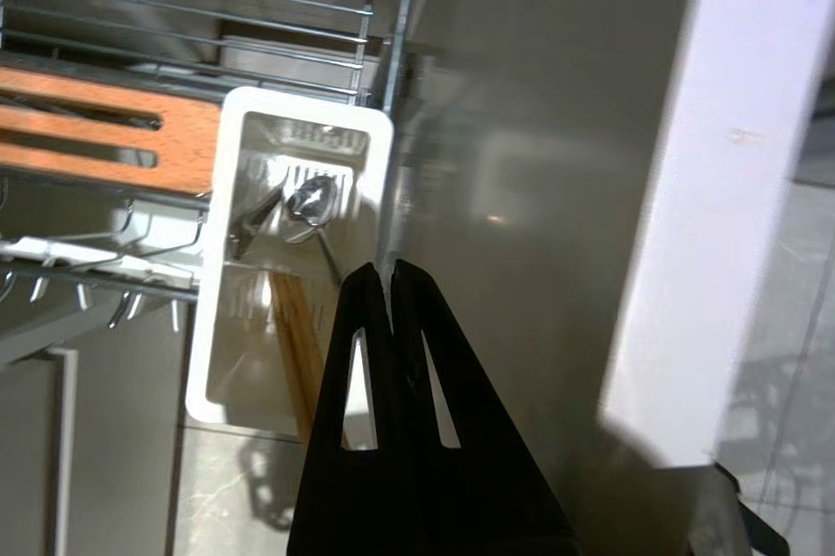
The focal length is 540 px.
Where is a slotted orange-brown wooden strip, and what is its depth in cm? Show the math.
Location: (24, 129)
Endpoints: (4, 165), (20, 70)
Size in the image = sqrt((20 - 4)^2 + (165 - 70)^2) = 96 px
Physical size ≈ 5.0 cm
Distance = focal length * physical size / size in the image = 540 * 5.0 / 96 = 28.1 cm
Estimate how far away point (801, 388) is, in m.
0.847
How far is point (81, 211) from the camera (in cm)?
66.3
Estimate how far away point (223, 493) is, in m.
0.891
